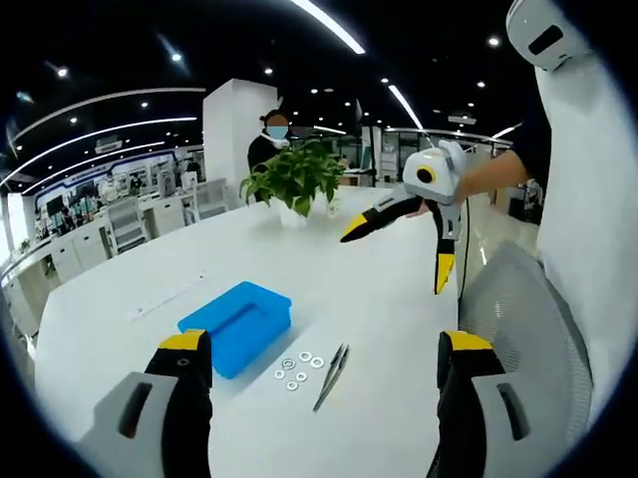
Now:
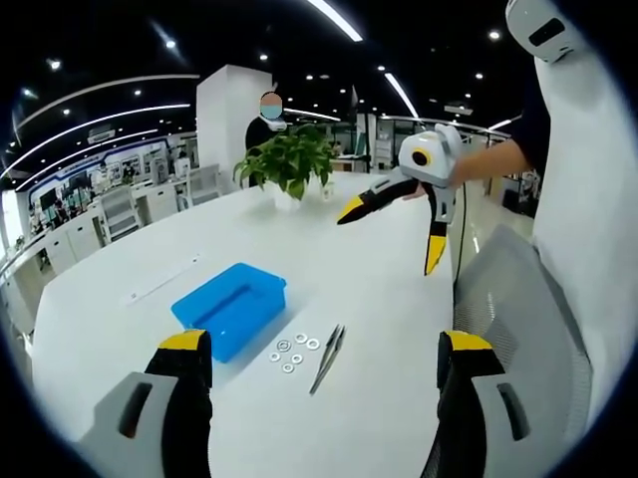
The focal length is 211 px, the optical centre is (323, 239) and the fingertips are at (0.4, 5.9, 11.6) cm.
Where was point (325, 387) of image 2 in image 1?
[329, 404]
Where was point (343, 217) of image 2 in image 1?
[346, 235]
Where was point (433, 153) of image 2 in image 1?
[437, 170]
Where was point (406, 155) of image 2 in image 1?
[410, 173]
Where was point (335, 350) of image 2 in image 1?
[339, 368]
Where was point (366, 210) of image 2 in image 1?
[369, 228]
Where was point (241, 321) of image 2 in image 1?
[247, 338]
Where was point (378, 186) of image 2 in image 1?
[381, 204]
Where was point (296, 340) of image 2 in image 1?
[301, 358]
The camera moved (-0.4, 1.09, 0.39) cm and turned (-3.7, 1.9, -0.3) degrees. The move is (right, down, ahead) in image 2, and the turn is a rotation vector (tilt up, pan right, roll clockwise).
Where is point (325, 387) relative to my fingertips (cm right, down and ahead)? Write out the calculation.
Same point in image 1: (329, 404)
Lens distortion: too large to triangulate
Estimated depth ≈ 20.9 cm
Right of the camera ≈ 0.3 cm
Down from the camera ≈ 18.0 cm
From the fingertips = (right, down, depth) − fingertips = (0.3, 18.0, 20.9) − (0.4, 5.9, 11.6) = (-0.1, 12.1, 9.3) cm
Between the fingers? no
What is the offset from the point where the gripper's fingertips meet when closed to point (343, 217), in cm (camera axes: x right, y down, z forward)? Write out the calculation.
Same point in image 1: (346, 235)
Lens distortion: small
With the camera's turn undone = (346, 235) rotated by (3.7, -1.9, 0.3) degrees = (339, 221)
Parallax in x = 339 − 343 = -4 px, too small to triangulate
Estimated depth ≈ 30.2 cm
Right of the camera = (x − centre x) × depth ÷ focal length = (343 − 323) × 30.2 ÷ 211 = 2.9 cm
Down from the camera = (y − centre y) × depth ÷ focal length = (217 − 239) × 30.2 ÷ 211 = -3.1 cm
From the fingertips = (right, down, depth) − fingertips = (2.9, -3.1, 30.2) − (0.4, 5.9, 11.6) = (2.5, -9.0, 18.6) cm
Between the fingers? no
